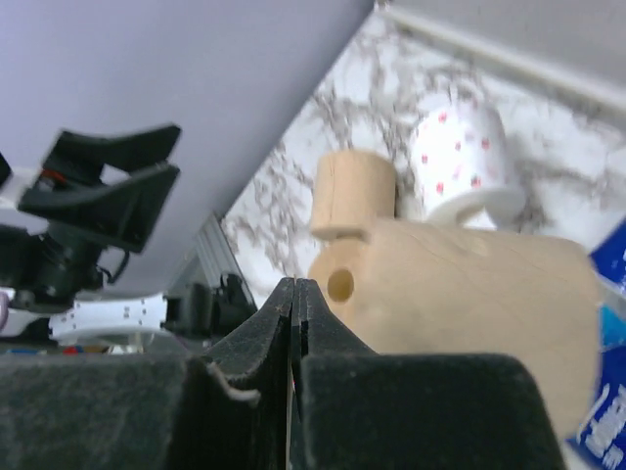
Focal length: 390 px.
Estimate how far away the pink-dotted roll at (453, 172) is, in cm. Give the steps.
Physical size ≈ 9.5 cm
Endpoints: (418, 184), (508, 155)
Apparent size = √((508 - 418)² + (184 - 155)²) = 95 px
Distance = focal length × physical size / apparent size = 390 × 9.5 / 95 = 39.0 cm
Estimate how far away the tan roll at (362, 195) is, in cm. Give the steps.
Physical size ≈ 10.8 cm
Endpoints: (314, 194), (394, 197)
Apparent size = √((394 - 314)² + (197 - 194)²) = 80 px
Distance = focal length × physical size / apparent size = 390 × 10.8 / 80 = 52.6 cm
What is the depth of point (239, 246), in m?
0.801
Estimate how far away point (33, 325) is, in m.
0.601
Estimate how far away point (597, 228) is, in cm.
38.3
